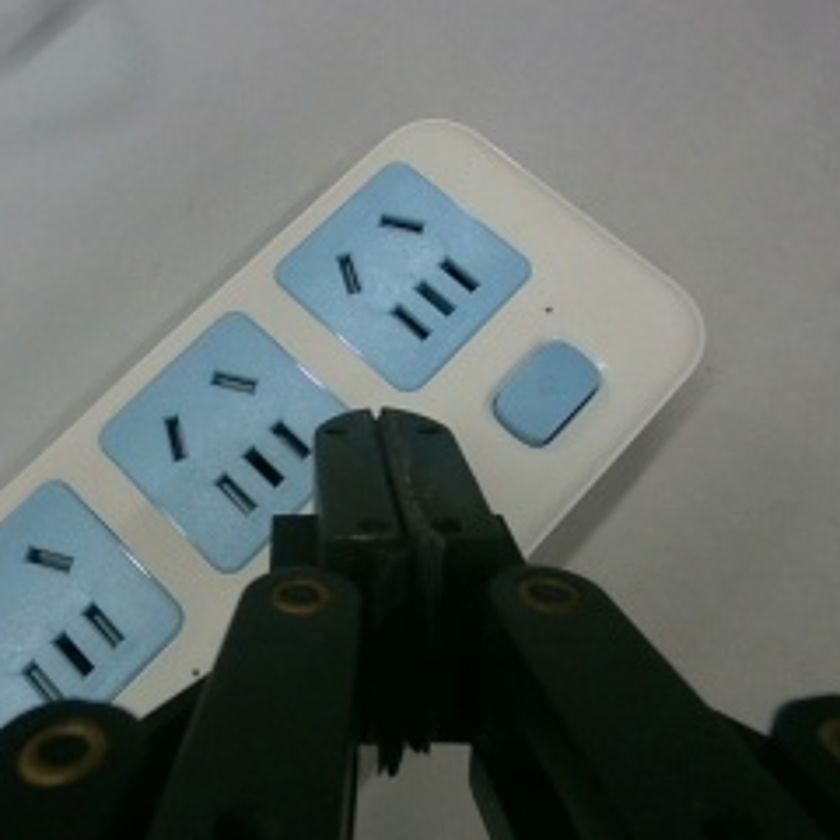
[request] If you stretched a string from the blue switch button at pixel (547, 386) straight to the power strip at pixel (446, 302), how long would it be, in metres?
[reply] 0.023 metres.
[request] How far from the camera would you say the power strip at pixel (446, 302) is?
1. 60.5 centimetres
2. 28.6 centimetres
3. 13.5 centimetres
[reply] 3
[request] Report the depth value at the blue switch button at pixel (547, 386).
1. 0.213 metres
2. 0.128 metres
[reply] 2
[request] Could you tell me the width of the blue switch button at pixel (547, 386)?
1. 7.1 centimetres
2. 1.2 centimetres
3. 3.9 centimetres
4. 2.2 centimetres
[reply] 2
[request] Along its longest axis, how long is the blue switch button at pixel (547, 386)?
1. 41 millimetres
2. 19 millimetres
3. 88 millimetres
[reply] 2
